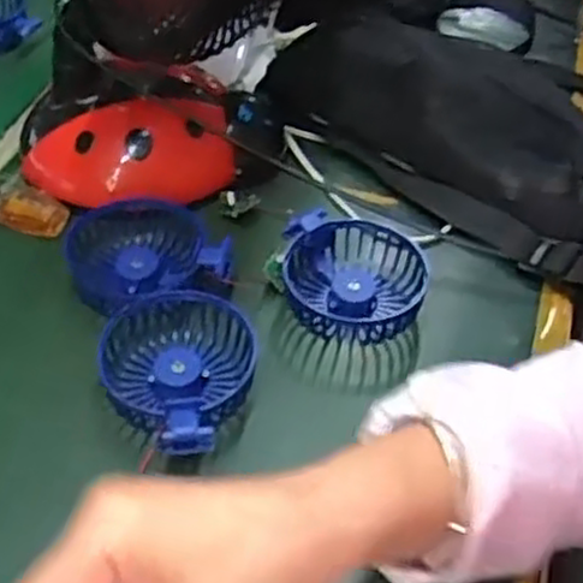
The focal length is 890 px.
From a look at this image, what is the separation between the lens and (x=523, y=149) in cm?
60.2

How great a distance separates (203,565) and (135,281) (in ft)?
0.957

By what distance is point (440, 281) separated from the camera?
585 millimetres

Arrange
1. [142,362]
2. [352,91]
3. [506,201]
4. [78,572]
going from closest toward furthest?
[78,572] → [142,362] → [506,201] → [352,91]

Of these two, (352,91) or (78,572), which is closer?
(78,572)

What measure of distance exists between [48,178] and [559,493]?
0.424 meters

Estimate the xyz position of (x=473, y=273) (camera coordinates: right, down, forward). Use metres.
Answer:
(0.118, -0.012, 0.583)

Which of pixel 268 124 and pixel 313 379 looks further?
pixel 268 124

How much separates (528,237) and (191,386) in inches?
9.44

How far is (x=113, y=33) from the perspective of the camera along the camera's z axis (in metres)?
0.507

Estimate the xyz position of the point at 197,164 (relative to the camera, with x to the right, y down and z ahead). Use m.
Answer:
(-0.067, -0.092, 0.633)

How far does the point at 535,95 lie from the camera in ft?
2.087

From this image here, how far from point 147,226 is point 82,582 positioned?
0.341 meters

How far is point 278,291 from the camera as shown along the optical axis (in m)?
0.561

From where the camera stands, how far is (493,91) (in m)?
0.619

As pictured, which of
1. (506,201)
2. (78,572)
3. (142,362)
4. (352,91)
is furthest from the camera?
(352,91)

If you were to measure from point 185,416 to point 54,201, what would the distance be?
21.0 cm

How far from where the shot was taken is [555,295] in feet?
1.861

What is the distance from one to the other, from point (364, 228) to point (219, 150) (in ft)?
0.426

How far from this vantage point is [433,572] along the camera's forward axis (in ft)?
1.200

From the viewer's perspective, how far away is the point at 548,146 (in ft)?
1.966

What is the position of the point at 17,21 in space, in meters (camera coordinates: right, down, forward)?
(-0.238, -0.235, 0.754)

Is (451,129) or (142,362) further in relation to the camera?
(451,129)
